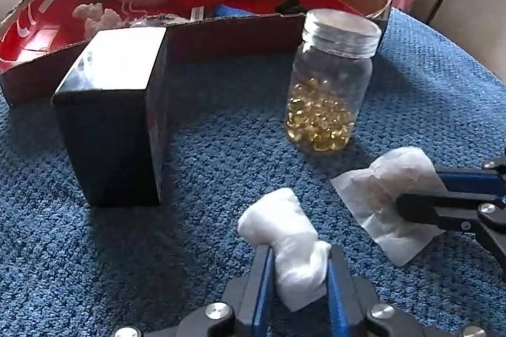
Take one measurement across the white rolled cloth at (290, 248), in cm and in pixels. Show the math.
Actual size ≈ 4.5 cm
Edges: (259, 199), (321, 297)
Size in pixels = √((321 - 259)² + (297 - 199)²) = 116 px
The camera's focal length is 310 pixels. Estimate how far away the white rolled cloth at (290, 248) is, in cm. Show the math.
Depth = focal length × actual size / size in pixels = 310 × 4.5 / 116 = 12.0 cm
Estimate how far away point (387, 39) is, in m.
0.34
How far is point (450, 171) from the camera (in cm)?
14.1
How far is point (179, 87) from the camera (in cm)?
20.6
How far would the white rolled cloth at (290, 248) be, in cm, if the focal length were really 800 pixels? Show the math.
Depth = focal length × actual size / size in pixels = 800 × 4.5 / 116 = 31.0 cm
